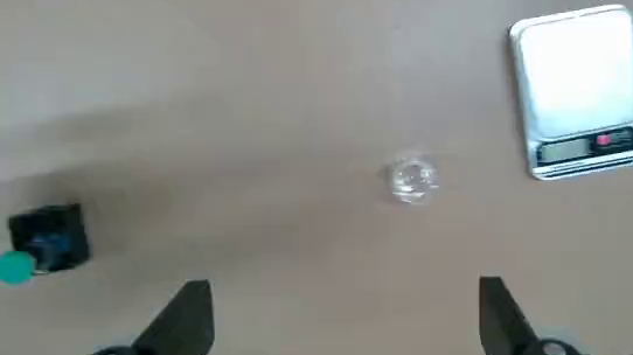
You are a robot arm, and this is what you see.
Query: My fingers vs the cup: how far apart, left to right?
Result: right: 55 millimeters
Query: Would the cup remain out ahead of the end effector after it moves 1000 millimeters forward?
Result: no
